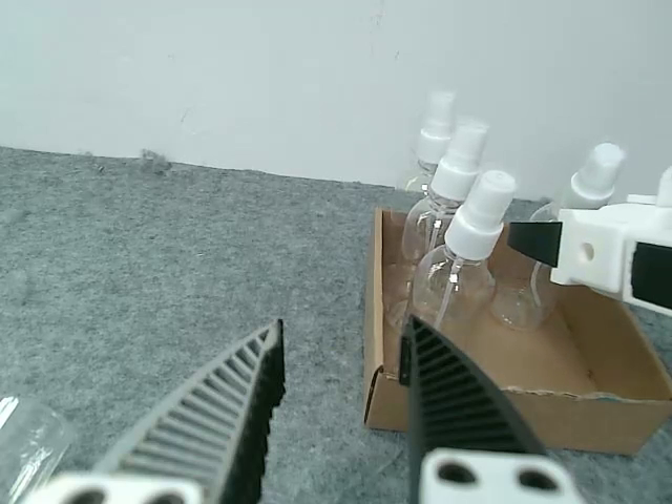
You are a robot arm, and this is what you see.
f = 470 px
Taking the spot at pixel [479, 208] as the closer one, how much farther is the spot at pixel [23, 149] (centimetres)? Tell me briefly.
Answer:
Around 32.0 cm, I think.
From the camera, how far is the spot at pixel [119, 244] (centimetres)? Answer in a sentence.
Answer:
That's 42.0 cm.
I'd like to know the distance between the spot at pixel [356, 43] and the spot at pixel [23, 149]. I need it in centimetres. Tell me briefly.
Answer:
Close to 40.2 cm.
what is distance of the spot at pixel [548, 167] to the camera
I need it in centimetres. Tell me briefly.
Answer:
52.1 cm.
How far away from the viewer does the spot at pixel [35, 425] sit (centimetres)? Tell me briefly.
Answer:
26.6 cm from the camera.
